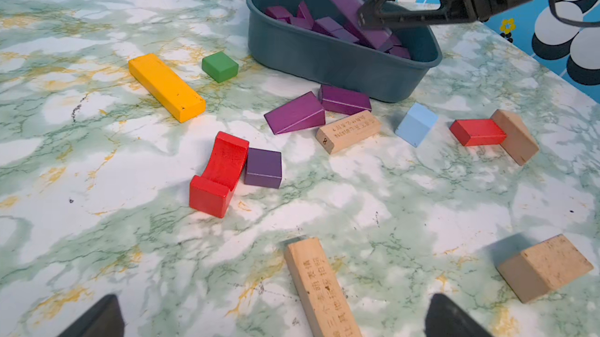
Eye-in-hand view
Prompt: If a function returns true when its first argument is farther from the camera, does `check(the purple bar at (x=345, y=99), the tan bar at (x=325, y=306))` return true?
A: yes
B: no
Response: A

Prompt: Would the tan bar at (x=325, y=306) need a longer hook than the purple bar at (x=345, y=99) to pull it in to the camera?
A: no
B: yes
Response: A

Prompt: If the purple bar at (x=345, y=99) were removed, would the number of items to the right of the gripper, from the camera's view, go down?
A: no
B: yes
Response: B

